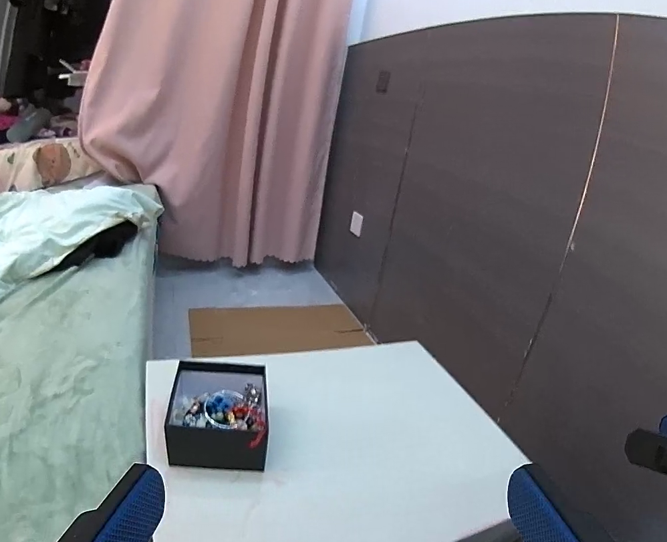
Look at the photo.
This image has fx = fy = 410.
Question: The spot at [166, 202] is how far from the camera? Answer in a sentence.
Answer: From the lens, the spot at [166, 202] is about 1.74 meters away.

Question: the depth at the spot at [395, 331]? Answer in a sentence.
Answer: From the lens, the spot at [395, 331] is about 1.46 meters away.

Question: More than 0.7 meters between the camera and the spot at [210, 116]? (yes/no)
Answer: yes

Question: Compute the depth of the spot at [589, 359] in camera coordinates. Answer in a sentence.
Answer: Seen from the camera, the spot at [589, 359] lies at a depth of 0.72 meters.

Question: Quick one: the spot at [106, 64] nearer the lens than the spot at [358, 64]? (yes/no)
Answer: yes

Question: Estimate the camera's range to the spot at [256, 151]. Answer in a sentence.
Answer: The spot at [256, 151] sits 1.81 meters from the camera.

